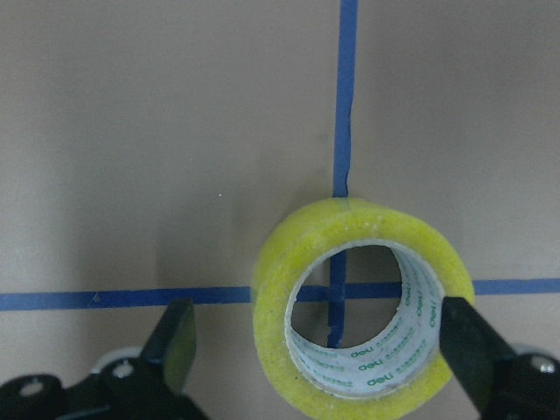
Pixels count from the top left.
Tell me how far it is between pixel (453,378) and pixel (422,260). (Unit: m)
Looks like 0.101 meters.

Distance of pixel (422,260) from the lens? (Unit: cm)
It's 18.3 centimeters away.

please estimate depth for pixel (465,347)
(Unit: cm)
About 12.2 centimeters.

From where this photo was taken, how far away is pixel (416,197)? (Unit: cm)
I'd say 22.8 centimeters.

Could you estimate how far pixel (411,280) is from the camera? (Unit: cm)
About 21.9 centimeters from the camera.

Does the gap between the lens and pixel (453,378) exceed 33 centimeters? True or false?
false

